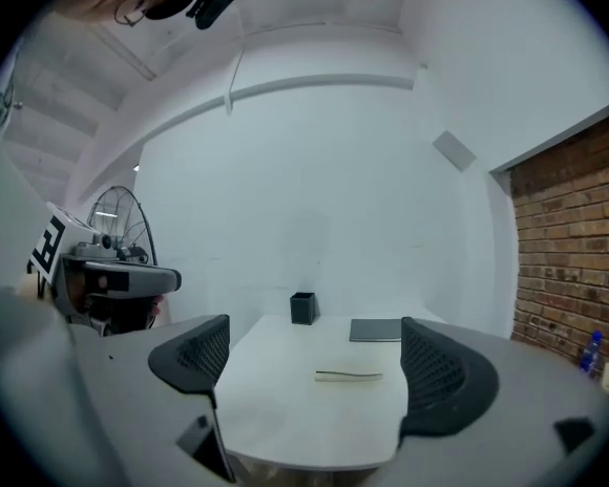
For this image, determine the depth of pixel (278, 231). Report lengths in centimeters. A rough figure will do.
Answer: Roughly 80 centimeters
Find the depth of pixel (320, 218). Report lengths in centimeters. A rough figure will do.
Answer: Roughly 77 centimeters
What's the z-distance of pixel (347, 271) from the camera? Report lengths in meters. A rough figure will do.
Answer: Roughly 0.75 meters
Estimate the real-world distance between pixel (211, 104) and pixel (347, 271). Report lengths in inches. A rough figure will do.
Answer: Roughly 60 inches
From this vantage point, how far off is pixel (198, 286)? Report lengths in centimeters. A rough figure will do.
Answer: Roughly 87 centimeters
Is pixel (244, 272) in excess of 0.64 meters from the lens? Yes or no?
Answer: Yes
